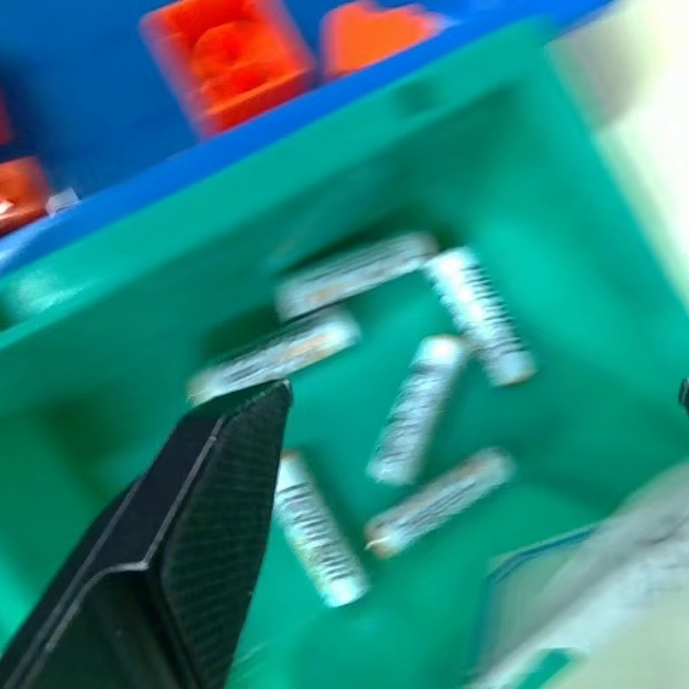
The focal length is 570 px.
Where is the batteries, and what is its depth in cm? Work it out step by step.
Pixel: (414, 409)
Edges: (386, 483), (452, 335)
Apparent size = √((452 − 386)² + (483 − 335)²) = 162 px
Real size ≈ 5.4 cm
Distance from the camera = focal length × real size / apparent size = 570 × 5.4 / 162 = 19.0 cm
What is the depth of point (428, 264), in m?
0.194
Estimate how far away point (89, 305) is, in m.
0.105
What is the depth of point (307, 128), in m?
0.112
